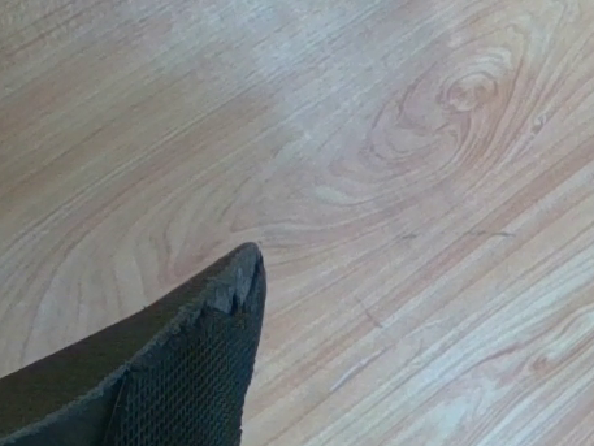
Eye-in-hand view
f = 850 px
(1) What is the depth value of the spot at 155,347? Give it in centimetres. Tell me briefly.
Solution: I'd say 10.2 centimetres.
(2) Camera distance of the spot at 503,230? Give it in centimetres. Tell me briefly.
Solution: 23.4 centimetres.
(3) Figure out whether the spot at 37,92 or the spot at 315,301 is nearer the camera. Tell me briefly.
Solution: The spot at 37,92.
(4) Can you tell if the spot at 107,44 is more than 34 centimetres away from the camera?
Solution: no
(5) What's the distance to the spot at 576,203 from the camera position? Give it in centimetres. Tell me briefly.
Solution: Depth: 24.3 centimetres.
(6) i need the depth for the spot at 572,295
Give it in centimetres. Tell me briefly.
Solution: Roughly 25.4 centimetres from the viewpoint.
